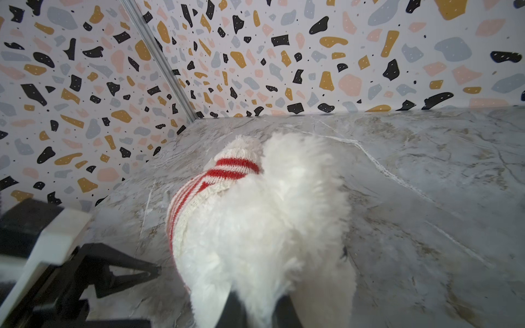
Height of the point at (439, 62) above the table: 3.1 in.
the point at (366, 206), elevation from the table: 0.0 in.
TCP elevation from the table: 7.5 in.
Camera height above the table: 11.1 in.
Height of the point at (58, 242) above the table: 8.1 in.
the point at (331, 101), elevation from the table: 0.6 in.
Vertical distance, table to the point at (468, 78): 1.6 in.
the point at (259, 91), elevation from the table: 2.8 in.
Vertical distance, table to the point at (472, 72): 2.1 in.
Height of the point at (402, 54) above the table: 4.2 in.
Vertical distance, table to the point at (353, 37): 6.3 in.
